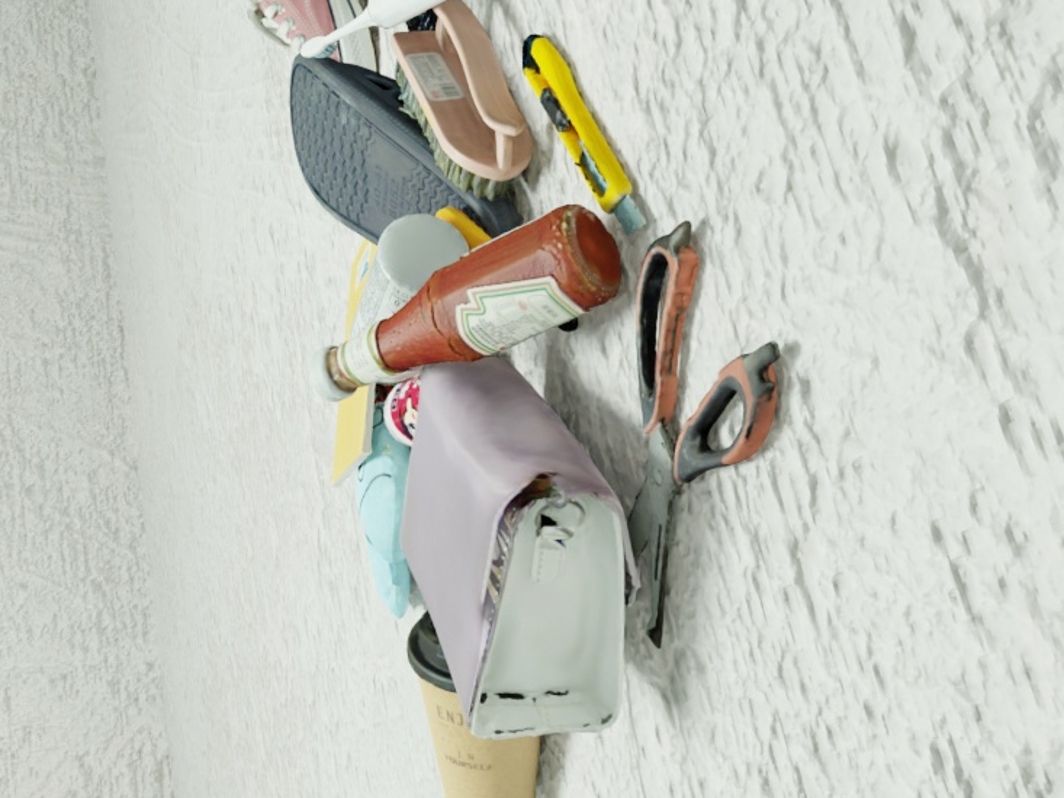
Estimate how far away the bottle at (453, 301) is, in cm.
76.3
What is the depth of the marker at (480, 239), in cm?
81.1
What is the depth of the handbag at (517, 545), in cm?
74.8
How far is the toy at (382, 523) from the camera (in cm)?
107.5
